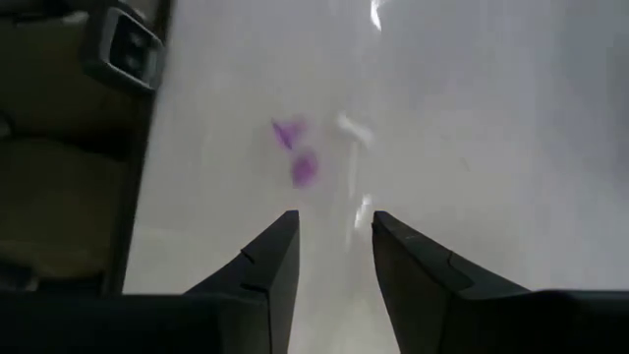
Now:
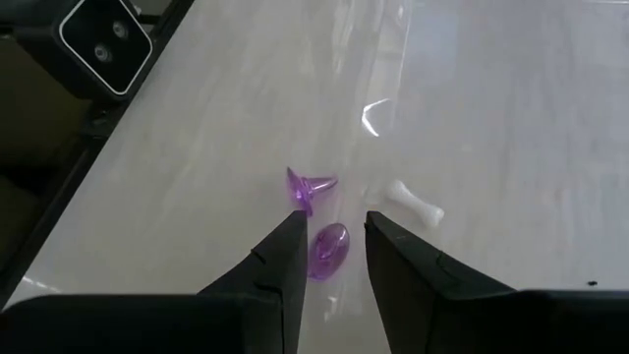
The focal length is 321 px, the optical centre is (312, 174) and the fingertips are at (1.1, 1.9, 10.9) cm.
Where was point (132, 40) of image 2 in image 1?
[148, 45]
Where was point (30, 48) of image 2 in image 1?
[90, 73]
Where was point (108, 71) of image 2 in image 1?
[139, 73]
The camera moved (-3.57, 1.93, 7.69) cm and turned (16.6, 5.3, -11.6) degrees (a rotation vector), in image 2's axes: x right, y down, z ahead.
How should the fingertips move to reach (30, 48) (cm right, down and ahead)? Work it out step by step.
Same point in image 1: (90, 73)
Lens distortion: small
Without the rotation = (90, 73) rotated by (-16.6, -5.3, 11.6) degrees = (77, 121)
Shift in y = 121 - 48 = 73 px
Pixels from centre = 121 - 174 = -53 px
Depth = (focal length * move down - pixels from centre * move ahead) / shift = (321 * 1.93 - (-53) * 7.69) / 73 = (619.53 - (-407.57)) / 73 = 1027.1 / 73 = 14.1 cm
Right of the camera = (x - centre x) * depth / focal length = (30 - 312) * 14.1 / 321 = -12.4 cm
Down from the camera = (y - centre y) * depth / focal length = (48 - 174) * 14.1 / 321 = -5.5 cm
Offset = (right, down, depth) - fingertips = (-12.4, -5.5, 14.1) - (1.1, 1.9, 10.9) = (-13.5, -7.4, 3.2) cm
Is that point where the fingertips would close? no
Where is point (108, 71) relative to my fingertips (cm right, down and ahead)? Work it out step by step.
Same point in image 1: (139, 73)
Lens distortion: small
Without the rotation = (139, 73) rotated by (-16.6, -5.3, 11.6) degrees = (126, 131)
Shift in y = 131 - 71 = 60 px
Pixels from centre = 131 - 174 = -43 px
Depth = (focal length * move down - pixels from centre * move ahead) / shift = (321 * 1.93 - (-43) * 7.69) / 60 = (619.53 - (-330.67)) / 60 = 950.2 / 60 = 15.8 cm
Right of the camera: about -10.2 cm
Down from the camera: about -5.1 cm
Offset = (right, down, depth) - fingertips = (-10.2, -5.1, 15.8) - (1.1, 1.9, 10.9) = (-11.3, -7.0, 4.9) cm
Is that point where the fingertips would close? no
